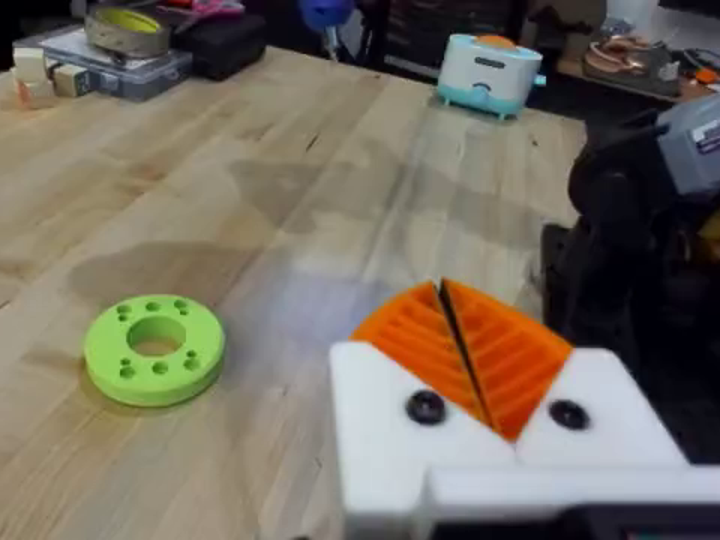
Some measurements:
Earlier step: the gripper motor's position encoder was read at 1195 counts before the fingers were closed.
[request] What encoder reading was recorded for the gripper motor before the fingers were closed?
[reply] The recorded encoder reading was 1195 counts.
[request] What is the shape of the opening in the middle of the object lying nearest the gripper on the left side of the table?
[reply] The opening is circular.
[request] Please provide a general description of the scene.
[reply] A gripper with white and orange fingers is positioned over a light wooden tabletop on which several objects rest. A lime-green ring-like part lies on the left, a white and light-blue toaster-like object stands towards the far edge, and a roll of tape and some cases are gathered at the upper left. The area beyond the table is dark and cluttered.
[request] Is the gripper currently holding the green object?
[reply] No, it is not.
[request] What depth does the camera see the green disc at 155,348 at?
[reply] Around 35.6 cm.
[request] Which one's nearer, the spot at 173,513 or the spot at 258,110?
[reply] The spot at 173,513.
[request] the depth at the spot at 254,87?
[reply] Around 78.0 cm.
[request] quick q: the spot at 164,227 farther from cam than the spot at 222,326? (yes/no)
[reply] Yes.
